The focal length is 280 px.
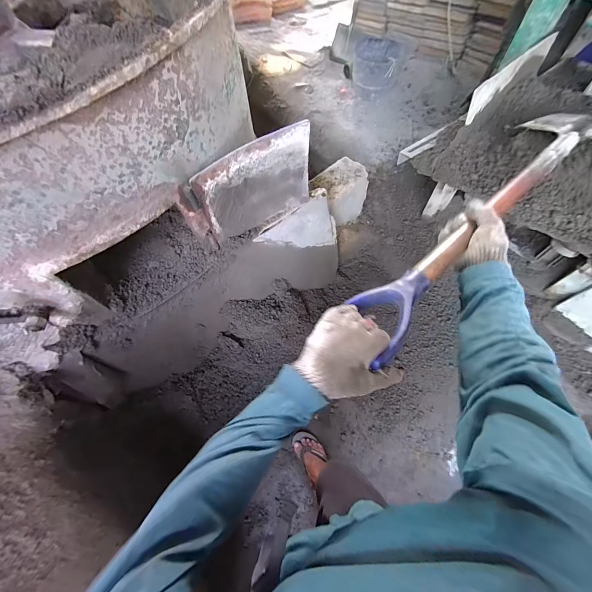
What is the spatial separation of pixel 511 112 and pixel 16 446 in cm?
162.9

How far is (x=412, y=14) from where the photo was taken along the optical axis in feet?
5.429

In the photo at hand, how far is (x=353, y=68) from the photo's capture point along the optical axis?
1741 millimetres

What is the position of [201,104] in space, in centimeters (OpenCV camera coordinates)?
(-23.3, -47.2, 69.1)

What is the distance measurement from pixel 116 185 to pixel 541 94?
3.912 ft

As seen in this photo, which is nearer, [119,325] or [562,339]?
[119,325]

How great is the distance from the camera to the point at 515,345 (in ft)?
1.209

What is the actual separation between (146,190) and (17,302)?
420 mm

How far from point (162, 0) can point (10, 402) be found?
4.911 ft

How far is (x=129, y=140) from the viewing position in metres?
0.578

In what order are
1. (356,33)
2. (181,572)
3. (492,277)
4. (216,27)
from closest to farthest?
(181,572)
(492,277)
(216,27)
(356,33)

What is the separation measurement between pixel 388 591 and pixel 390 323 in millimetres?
1320

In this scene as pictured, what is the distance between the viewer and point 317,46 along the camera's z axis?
6.675 ft

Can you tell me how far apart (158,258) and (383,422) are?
1.121m

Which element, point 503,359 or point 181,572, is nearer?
point 181,572

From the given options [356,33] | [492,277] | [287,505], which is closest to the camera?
[492,277]

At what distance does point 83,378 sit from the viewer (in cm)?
90.3

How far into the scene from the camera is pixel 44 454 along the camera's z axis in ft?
2.444

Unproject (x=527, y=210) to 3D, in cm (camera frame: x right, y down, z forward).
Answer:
(57.7, -21.4, 70.2)

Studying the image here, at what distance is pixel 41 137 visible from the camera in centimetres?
47.2

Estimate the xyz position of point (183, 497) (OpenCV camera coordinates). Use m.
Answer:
(-0.124, 0.222, 0.310)

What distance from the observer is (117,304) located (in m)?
0.852

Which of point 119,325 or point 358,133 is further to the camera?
point 358,133
